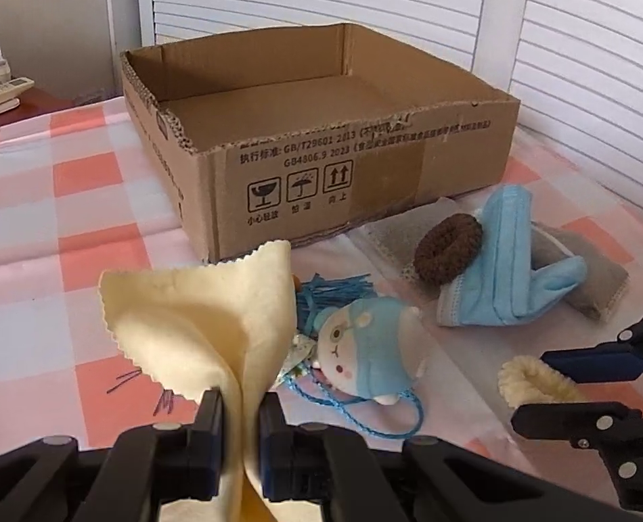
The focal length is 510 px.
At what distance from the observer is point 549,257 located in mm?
304

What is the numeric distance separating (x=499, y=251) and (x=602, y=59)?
0.365m

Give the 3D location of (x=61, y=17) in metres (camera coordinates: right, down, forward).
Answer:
(-0.511, -0.513, 0.847)

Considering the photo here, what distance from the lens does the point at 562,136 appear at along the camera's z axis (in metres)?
0.537

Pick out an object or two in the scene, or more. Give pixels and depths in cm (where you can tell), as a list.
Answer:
- pale yellow cloth (204, 320): 16.8 cm
- open cardboard box (316, 168): 28.9 cm
- tie (536, 379)
- brown scrunchie (448, 239): 29.6 cm

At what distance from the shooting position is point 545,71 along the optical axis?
0.513m

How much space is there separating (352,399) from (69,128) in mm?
379

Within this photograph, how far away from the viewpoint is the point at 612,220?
1.256ft

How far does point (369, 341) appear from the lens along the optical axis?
0.693 ft

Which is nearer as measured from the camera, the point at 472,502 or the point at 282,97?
the point at 472,502

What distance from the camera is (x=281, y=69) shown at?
508 mm

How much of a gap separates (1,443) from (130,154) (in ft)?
0.907

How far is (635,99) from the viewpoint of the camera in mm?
454

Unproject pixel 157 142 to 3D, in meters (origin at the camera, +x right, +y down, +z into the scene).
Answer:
(-0.109, -0.082, 0.323)

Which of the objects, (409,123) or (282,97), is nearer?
(409,123)

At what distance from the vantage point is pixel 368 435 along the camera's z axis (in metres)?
0.220

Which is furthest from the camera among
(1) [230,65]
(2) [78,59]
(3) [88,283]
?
(2) [78,59]

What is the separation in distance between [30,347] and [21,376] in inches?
0.79
